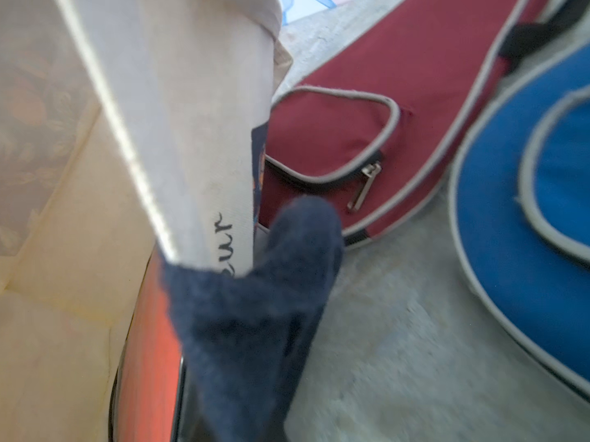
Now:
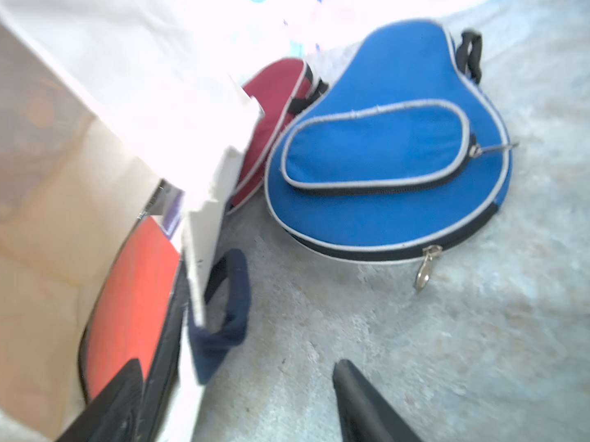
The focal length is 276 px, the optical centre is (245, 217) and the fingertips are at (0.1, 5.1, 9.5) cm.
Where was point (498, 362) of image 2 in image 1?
out of view
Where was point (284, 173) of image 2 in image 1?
[533, 212]
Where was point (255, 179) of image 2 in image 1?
[425, 193]
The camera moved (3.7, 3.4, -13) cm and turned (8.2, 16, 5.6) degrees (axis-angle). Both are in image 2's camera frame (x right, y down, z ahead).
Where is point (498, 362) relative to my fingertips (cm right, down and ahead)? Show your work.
Same point in image 1: out of view, so can't triangulate
Estimated depth ~ 16.4 cm
Right of the camera ~ 15.1 cm
Down from the camera ~ 8.0 cm
Offset = (right, down, depth) - fingertips = (15.1, 8.0, 16.4) - (0.1, 5.1, 9.5) = (15.0, 2.9, 6.9) cm
Would the fingertips close on that exact spot? no
